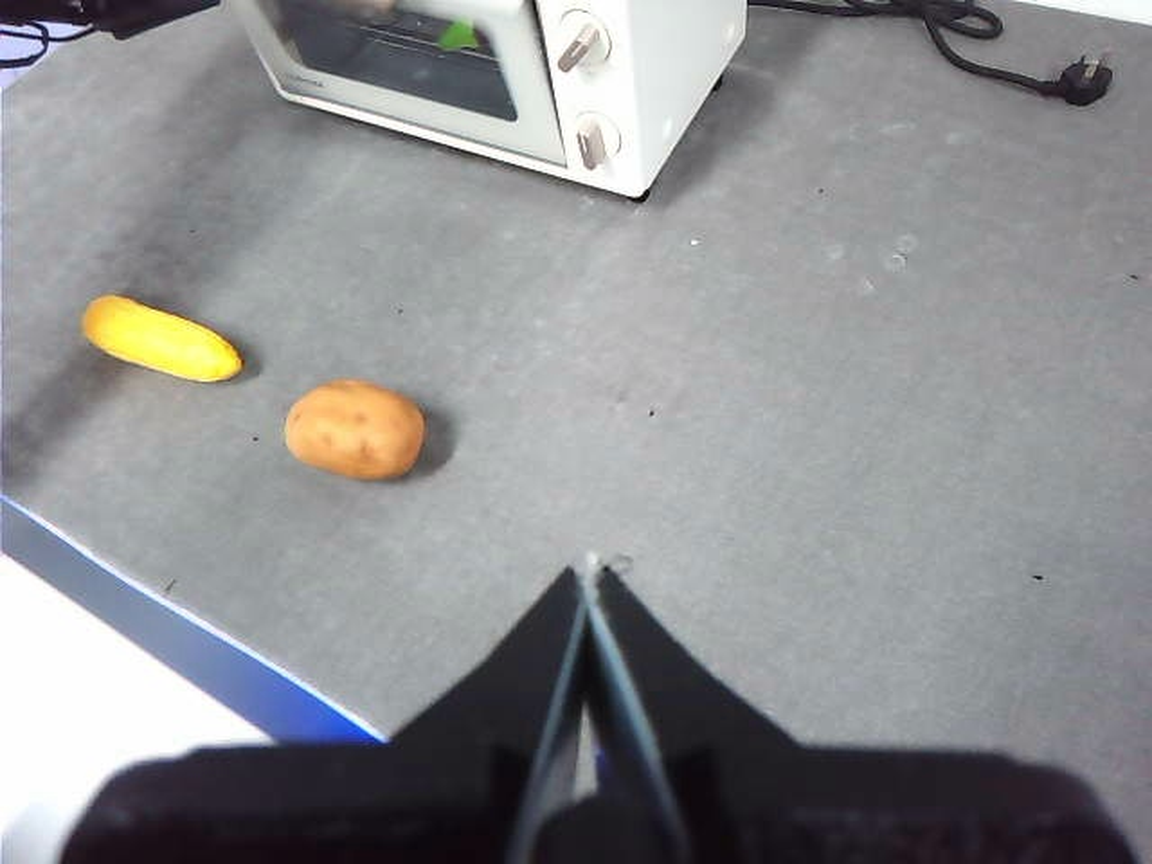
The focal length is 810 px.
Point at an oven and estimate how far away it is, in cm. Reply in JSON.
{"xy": [542, 74], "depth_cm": 54.8}
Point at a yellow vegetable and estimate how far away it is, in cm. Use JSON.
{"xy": [164, 341], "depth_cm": 58.0}
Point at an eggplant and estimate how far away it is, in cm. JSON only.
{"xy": [463, 33], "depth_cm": 58.5}
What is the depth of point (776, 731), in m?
0.082
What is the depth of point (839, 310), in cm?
57.4
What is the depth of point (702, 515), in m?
0.507
